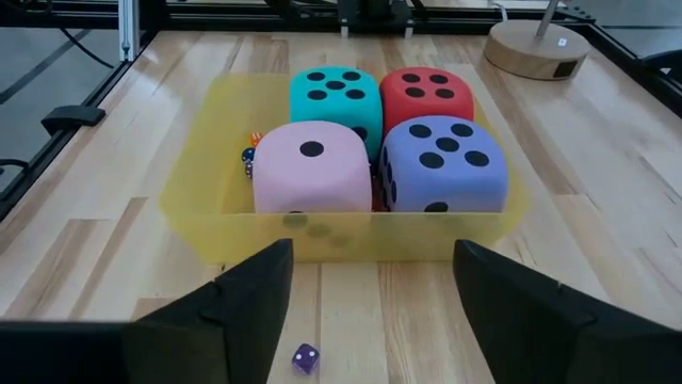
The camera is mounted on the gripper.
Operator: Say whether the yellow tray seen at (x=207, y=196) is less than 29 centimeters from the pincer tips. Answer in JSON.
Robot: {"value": true}
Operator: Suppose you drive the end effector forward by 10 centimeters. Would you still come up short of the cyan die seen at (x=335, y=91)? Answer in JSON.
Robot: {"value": true}
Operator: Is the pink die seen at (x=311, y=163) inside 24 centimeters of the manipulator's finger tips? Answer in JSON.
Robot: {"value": true}
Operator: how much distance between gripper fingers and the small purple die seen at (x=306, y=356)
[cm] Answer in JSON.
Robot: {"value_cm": 13.8}
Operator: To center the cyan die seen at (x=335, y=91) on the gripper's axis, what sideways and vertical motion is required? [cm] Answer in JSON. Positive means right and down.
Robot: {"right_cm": -1.7, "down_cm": -3.3}
